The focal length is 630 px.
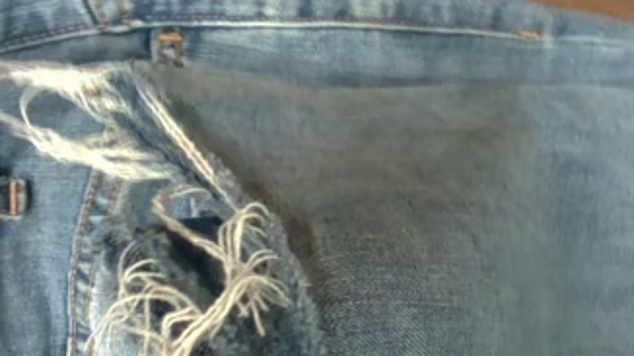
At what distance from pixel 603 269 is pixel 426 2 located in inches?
5.46

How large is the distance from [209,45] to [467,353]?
0.158m

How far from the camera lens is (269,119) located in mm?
228

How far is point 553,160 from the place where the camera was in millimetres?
260

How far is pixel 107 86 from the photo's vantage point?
0.213m

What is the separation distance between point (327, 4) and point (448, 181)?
8.1cm

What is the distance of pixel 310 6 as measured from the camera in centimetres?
23.0

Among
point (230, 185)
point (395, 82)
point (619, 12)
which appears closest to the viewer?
point (230, 185)

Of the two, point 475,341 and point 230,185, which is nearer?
point 230,185

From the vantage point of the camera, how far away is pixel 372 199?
0.786 feet

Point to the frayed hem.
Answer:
[183, 310]

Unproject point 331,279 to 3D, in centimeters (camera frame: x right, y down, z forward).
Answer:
(0.6, 3.8, 23.6)

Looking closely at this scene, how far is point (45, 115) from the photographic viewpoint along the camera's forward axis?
211mm

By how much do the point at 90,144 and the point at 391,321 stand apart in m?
0.128

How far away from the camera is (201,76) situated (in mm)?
224

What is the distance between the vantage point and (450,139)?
246mm

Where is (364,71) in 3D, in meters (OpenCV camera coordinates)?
(0.018, -0.039, 0.239)

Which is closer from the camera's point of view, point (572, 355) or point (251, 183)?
point (251, 183)
